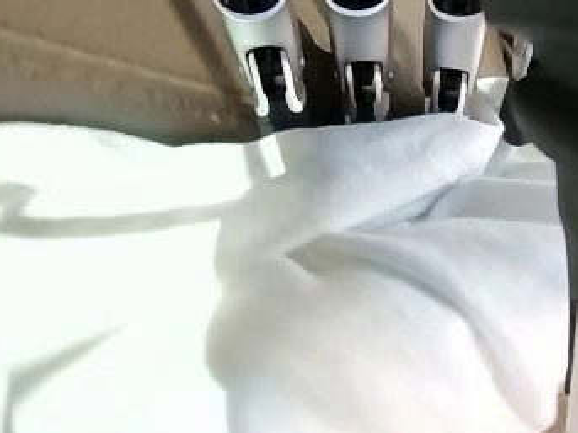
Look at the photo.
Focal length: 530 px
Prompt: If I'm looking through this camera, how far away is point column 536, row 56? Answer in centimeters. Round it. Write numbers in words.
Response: six centimetres

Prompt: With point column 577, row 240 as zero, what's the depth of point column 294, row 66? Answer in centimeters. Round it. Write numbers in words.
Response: seven centimetres

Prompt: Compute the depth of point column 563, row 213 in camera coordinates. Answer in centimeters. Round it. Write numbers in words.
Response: six centimetres

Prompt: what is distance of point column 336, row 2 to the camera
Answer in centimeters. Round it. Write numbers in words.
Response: twelve centimetres

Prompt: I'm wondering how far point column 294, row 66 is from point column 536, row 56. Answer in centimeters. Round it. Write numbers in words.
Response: eight centimetres

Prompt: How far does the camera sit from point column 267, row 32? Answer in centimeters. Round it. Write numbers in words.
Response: twelve centimetres

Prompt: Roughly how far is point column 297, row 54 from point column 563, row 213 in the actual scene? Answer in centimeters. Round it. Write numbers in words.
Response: nine centimetres

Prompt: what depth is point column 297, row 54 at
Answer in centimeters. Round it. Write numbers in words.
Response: thirteen centimetres

